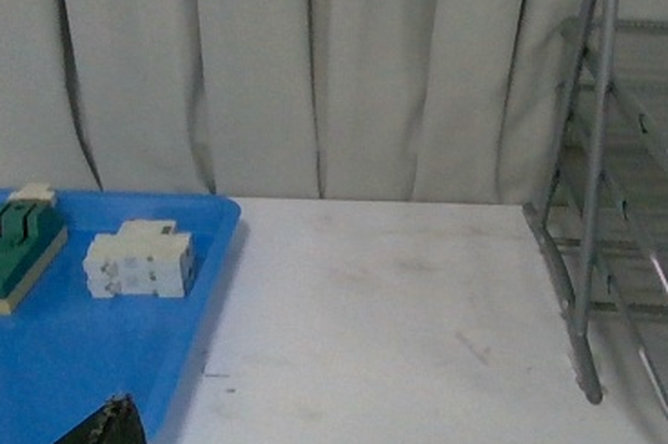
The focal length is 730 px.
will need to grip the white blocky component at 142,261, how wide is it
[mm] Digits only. 82
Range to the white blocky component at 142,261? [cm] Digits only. 57.5
